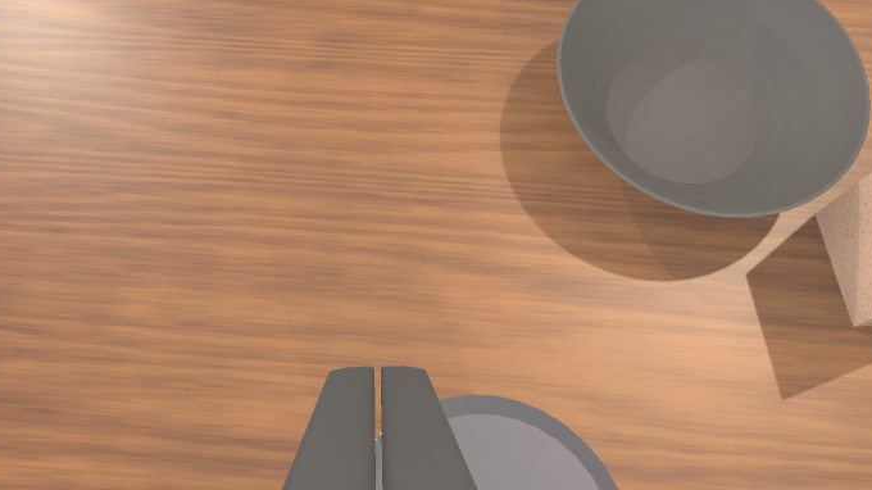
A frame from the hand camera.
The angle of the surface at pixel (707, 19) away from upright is 40°.
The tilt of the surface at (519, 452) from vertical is 90°.
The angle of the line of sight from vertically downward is 19°.
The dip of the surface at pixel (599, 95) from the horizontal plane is 48°.
